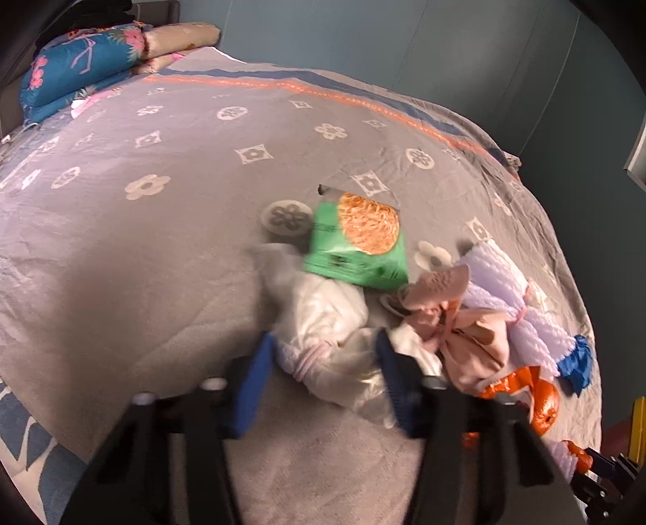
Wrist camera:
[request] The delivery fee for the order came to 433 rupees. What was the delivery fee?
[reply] 433 rupees
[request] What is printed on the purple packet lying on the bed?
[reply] The packet is green; it shows a round golden-brown food.
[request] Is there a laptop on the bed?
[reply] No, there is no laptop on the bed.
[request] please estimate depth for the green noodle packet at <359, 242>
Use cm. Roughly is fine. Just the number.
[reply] 15
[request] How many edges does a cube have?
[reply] 12 edges
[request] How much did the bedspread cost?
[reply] The photo can't tell me what it cost.
